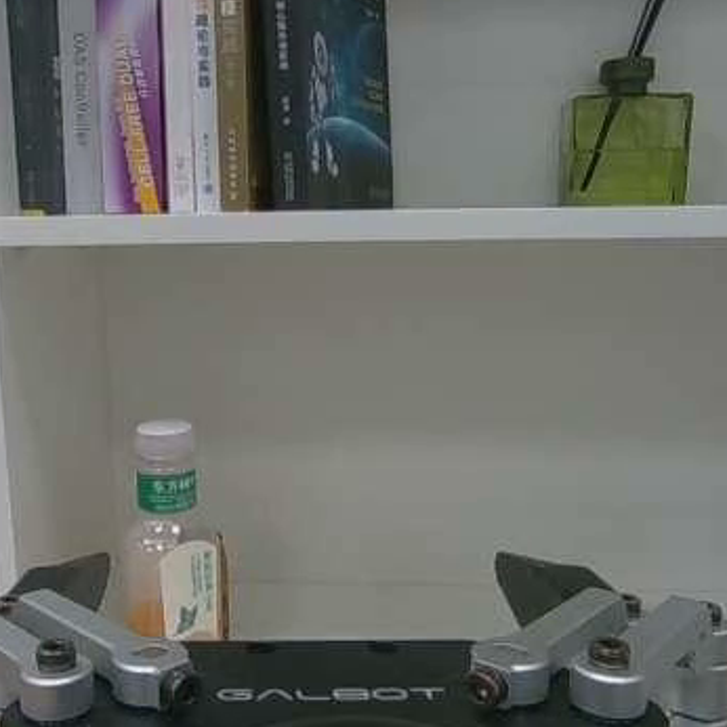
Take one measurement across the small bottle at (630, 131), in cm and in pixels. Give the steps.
Actual size ~ 9.4 cm
Opposite edges: (566, 131), (690, 131)
Size in pixels = 690 - 566 = 124 px
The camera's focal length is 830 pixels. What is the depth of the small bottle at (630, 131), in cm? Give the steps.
Depth = focal length * actual size / size in pixels = 830 * 9.4 / 124 = 62.9 cm
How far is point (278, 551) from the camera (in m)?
0.786
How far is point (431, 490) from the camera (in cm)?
76.1
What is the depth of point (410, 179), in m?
0.704
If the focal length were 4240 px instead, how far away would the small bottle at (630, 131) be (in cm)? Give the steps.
Depth = focal length * actual size / size in pixels = 4240 * 9.4 / 124 = 321.4 cm
